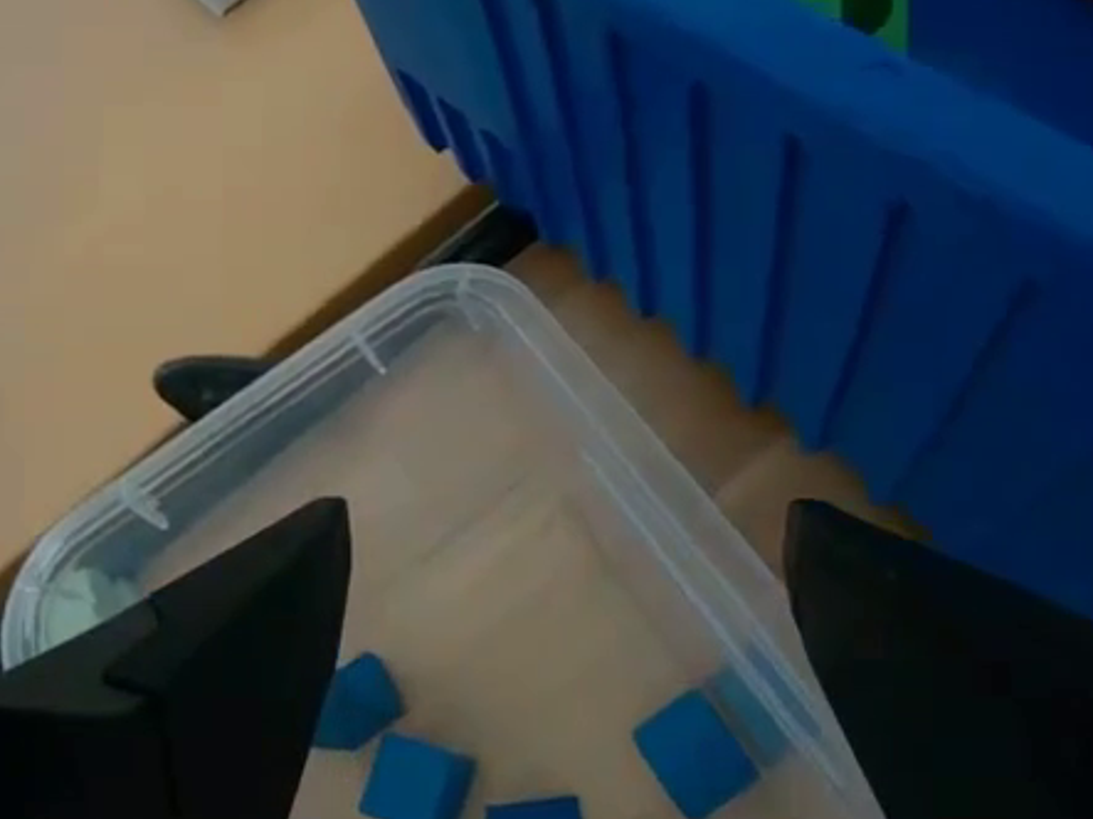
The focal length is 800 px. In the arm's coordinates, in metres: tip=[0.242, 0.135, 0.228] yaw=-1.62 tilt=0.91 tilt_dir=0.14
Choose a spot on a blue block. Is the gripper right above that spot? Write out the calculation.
Blue block: at (699, 761)
Going straight down, the gripper lands at: (679, 750)
Gap right in the picture ≈ 0.006 m
Gap up in the picture ≈ -0.004 m
Picture right, in the arm's axes = (cos(yaw), sin(yaw)) = (cos(-1.62), sin(-1.62)) = (-0.049, -0.999)
Picture up, in the arm's axes = (-sin(yaw), cos(yaw)) = (0.999, -0.049)
Move = gap right × picture right + gap up × picture up = 0.006 × (-0.049, -0.999) + (-0.004) × (0.999, -0.049) = (-0.004, -0.006) m
Goal = tip + move = (0.242, 0.135) + (-0.004, -0.006) = (0.238, 0.129) m
Distance to move = √((-0.004)² + (-0.006)²) = 0.007 m
Lined up (within 0.02 m)? 0.007 < 0.02, so yes
